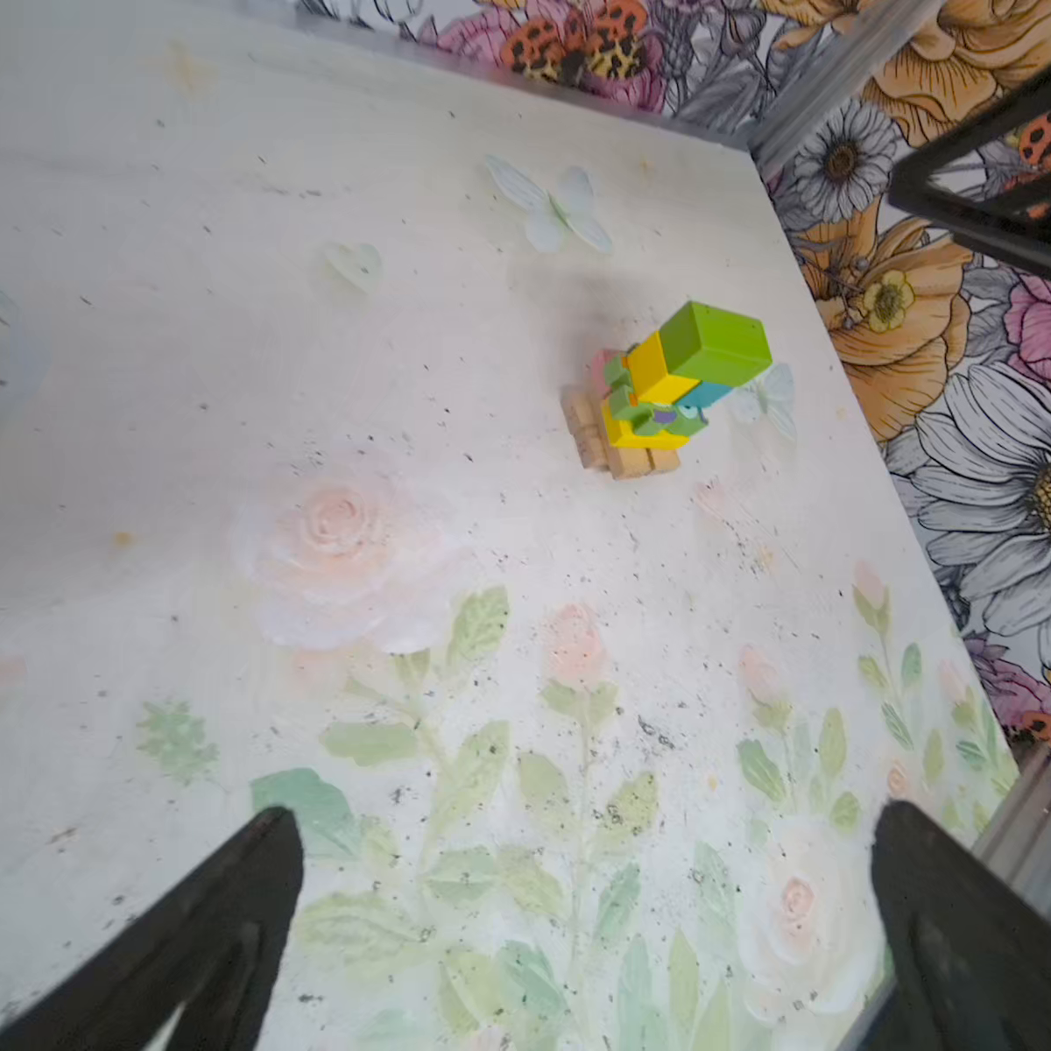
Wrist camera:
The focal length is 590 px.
### From the point of view of a person staring straight into this camera, is the lime-green block at [714, 344] toward their left or right?
Options: left | right
left

### Which image direction, left or right, takes a centred tool away from the lime-green block at [714, 344]?
Options: left | right
left

